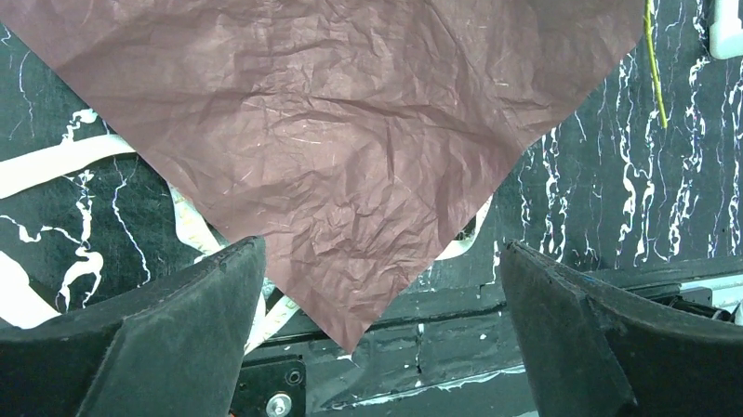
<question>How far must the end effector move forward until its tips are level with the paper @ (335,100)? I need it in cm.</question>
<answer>In the gripper's forward direction, the gap from the tips to the paper @ (335,100) measures 19.1 centimeters.</answer>
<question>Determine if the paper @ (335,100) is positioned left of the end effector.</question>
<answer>Yes</answer>
